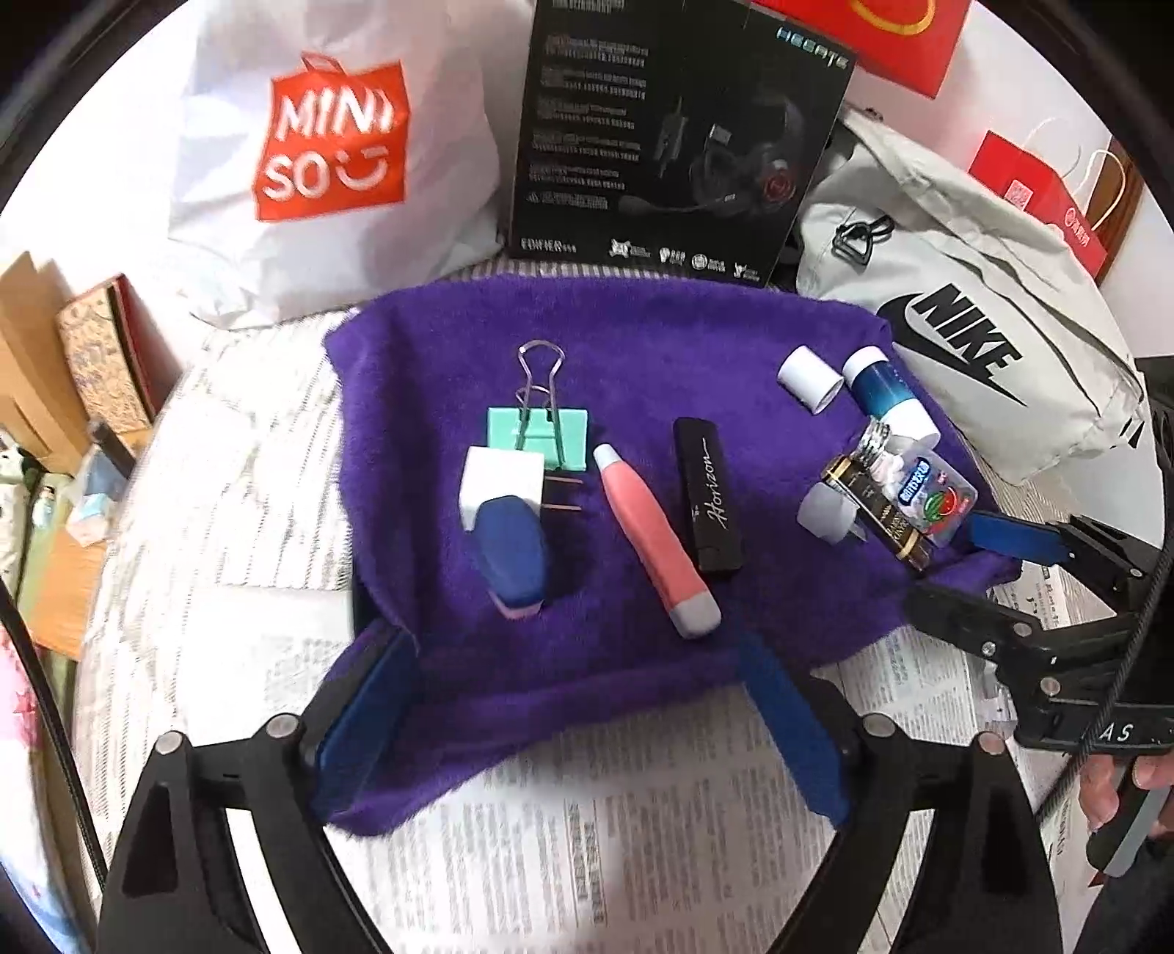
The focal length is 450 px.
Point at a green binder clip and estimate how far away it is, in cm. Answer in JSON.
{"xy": [540, 430], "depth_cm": 18.2}
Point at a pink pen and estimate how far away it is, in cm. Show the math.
Location: (654, 538)
Endpoints: (638, 557), (677, 535)
Span in the image = √((677 − 638)² + (557 − 535)²) = 45 px
True span ≈ 1.7 cm
Distance from the camera = focal length × true span / span in the image = 450 × 1.7 / 45 = 17.0 cm
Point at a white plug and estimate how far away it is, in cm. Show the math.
Location: (499, 480)
Endpoints: (460, 487), (542, 496)
Span in the image = √((542 − 460)² + (496 − 487)²) = 82 px
True span ≈ 2.8 cm
Distance from the camera = focal length × true span / span in the image = 450 × 2.8 / 82 = 15.4 cm
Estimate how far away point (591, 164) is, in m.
0.23
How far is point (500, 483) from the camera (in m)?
0.15
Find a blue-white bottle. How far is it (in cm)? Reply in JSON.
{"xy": [886, 401], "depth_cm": 22.0}
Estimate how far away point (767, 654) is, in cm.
9.6
